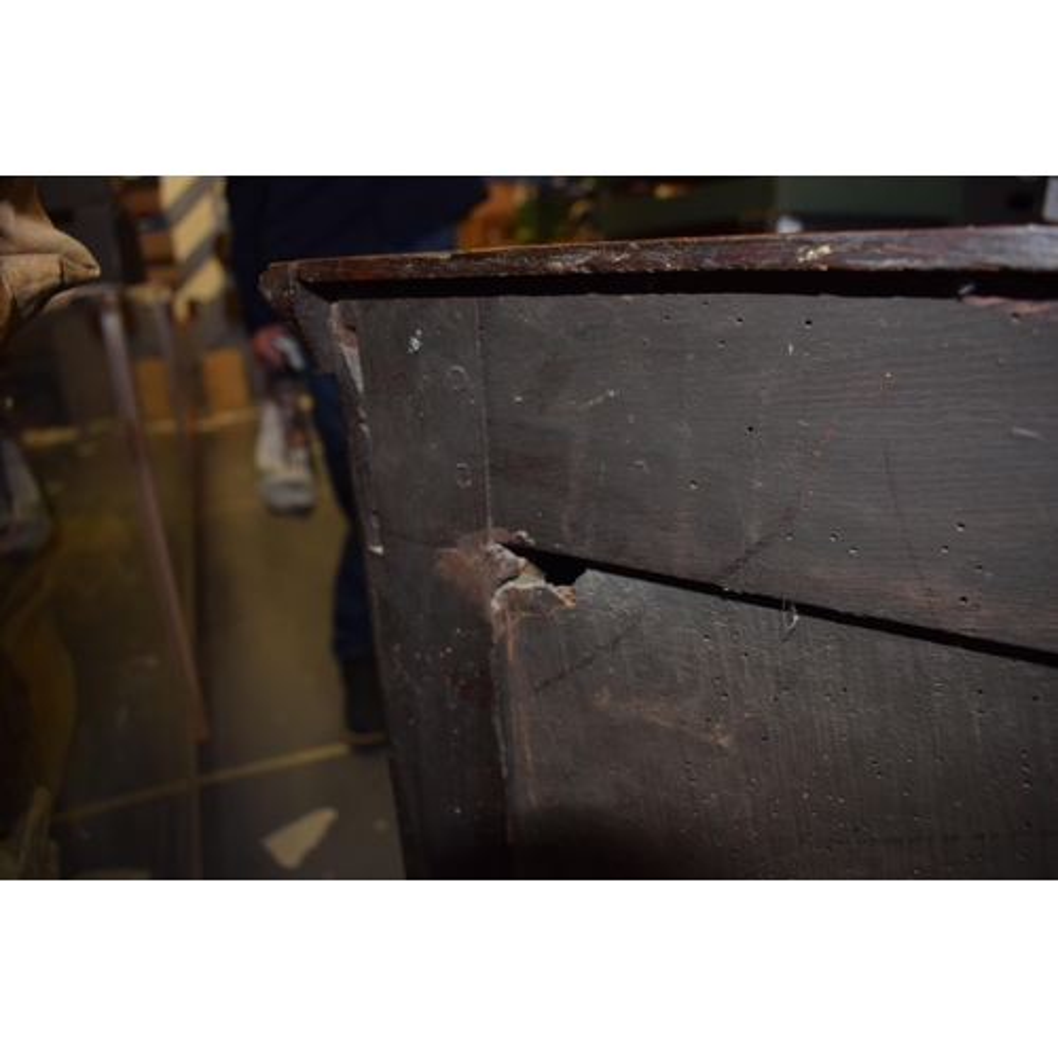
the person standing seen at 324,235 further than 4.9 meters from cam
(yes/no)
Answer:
no
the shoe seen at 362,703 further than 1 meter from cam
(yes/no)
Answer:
yes
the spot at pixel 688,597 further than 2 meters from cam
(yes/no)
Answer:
no
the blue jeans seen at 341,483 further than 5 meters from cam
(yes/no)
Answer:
no
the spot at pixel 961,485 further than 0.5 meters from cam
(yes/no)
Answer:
yes
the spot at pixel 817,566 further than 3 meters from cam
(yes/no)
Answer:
no
